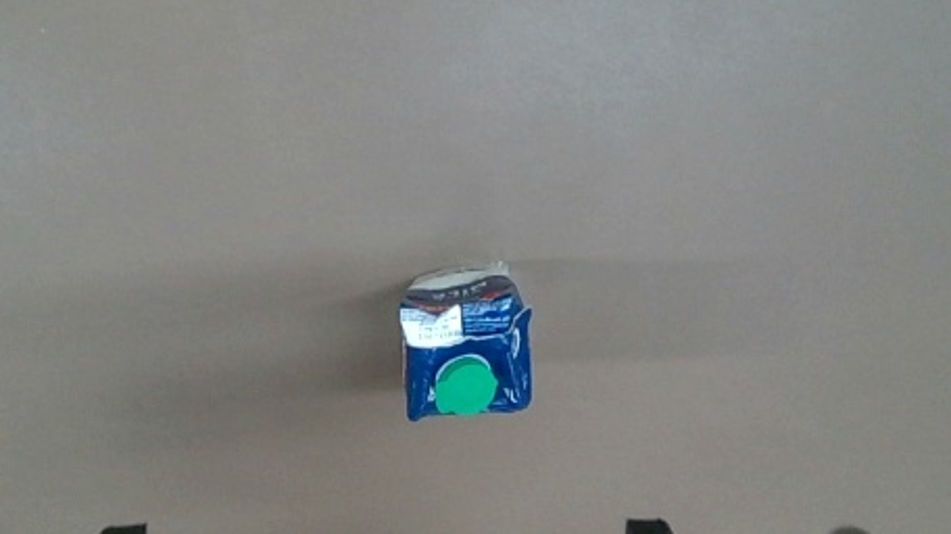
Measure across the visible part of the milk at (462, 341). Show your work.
True size: about 7.1 cm
Opposite edges: (403, 345), (527, 337)
Size in the image = sqrt((527 - 403)^2 + (345 - 337)^2) = 124 px
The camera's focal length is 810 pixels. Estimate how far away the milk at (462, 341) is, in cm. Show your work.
Depth = focal length * true size / size in the image = 810 * 7.1 / 124 = 46.4 cm
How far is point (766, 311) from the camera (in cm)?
62.7
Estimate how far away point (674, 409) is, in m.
0.642
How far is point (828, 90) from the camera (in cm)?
60.2
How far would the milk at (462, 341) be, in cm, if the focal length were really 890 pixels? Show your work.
Depth = focal length * true size / size in the image = 890 * 7.1 / 124 = 51.0 cm
